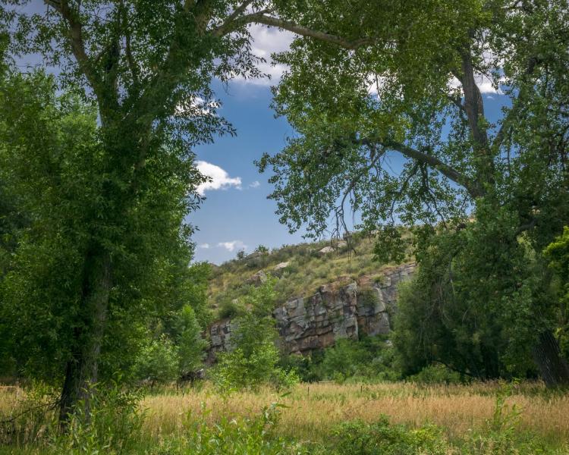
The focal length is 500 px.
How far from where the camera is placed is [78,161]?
9758 millimetres

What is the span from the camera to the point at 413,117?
59.1ft

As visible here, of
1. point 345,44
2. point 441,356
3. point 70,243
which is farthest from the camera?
point 441,356

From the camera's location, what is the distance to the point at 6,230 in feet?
67.7

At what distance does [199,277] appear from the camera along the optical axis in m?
25.4

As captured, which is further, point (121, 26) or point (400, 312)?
point (400, 312)

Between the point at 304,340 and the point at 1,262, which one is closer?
the point at 1,262

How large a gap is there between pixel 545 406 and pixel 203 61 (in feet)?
37.7

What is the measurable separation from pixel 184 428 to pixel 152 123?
6.15 m

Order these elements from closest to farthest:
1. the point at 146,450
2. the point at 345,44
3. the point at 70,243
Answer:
the point at 146,450 → the point at 70,243 → the point at 345,44

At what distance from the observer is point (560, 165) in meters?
16.2

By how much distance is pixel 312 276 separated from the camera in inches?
2314

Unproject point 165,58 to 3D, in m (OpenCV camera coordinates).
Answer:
(-2.38, -3.39, 10.04)

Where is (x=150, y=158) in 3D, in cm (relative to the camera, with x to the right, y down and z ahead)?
(-278, -142, 1036)

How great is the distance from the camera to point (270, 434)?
372 inches

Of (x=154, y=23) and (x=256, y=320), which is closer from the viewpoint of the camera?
(x=154, y=23)

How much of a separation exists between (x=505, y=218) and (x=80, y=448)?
38.4ft

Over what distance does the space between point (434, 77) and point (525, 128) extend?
10.0 feet

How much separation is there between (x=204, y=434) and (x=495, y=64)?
17953 millimetres

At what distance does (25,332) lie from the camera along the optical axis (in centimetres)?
955

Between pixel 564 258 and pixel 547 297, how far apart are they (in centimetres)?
358

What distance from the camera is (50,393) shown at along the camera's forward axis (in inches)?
419

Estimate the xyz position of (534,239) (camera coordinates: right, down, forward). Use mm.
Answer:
(7791, 366, 15578)
